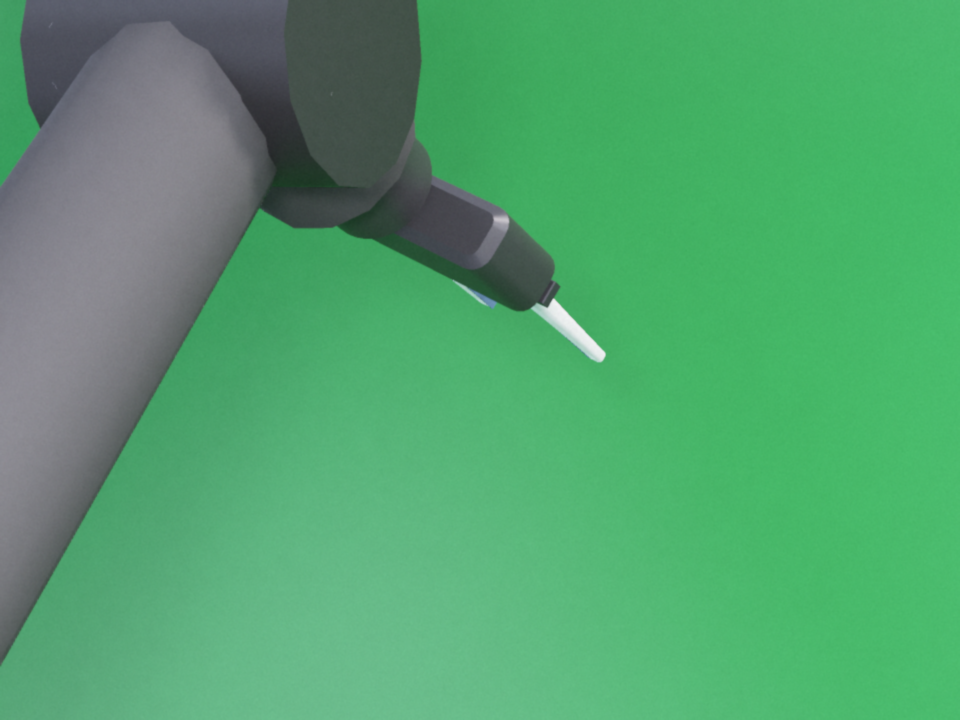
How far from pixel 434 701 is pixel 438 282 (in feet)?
0.986

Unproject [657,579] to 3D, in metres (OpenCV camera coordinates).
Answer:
(0.096, 0.119, 1.064)

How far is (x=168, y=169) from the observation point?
0.554 meters

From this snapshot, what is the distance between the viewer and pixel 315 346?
125.1 centimetres

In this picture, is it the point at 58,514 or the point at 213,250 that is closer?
the point at 58,514

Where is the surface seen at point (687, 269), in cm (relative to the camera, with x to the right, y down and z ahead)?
(12.6, -5.5, 119.0)

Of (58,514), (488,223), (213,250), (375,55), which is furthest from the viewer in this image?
(488,223)

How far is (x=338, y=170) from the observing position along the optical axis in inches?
23.60

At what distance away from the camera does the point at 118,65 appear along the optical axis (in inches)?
22.65

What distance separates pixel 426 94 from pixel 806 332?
14.34 inches

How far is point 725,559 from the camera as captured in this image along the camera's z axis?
1.057 m

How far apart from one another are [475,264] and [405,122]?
0.257 ft

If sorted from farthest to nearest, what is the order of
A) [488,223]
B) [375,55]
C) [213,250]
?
[488,223] > [375,55] > [213,250]

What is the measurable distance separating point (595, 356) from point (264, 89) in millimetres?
292

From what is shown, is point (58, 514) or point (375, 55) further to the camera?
point (375, 55)

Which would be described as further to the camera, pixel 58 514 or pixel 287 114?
pixel 287 114

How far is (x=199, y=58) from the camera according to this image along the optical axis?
57.6 cm

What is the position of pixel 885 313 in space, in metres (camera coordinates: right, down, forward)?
(0.232, -0.027, 1.122)

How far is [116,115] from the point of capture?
1.833ft

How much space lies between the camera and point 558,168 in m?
1.278

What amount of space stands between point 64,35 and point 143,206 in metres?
0.086

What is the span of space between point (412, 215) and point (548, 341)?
1.606 ft

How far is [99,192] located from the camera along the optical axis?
0.540m
